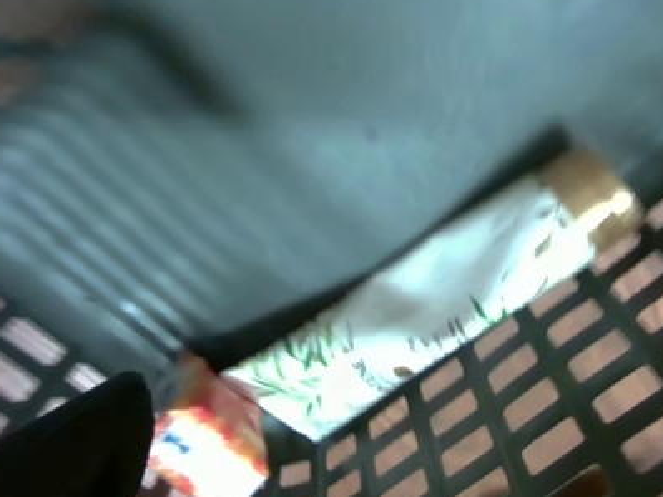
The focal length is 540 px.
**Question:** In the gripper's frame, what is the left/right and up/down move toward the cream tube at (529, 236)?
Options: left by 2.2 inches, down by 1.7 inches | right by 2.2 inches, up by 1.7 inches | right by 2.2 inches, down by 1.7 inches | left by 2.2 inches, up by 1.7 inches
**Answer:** right by 2.2 inches, down by 1.7 inches

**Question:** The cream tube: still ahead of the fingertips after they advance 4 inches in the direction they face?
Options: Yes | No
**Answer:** Yes

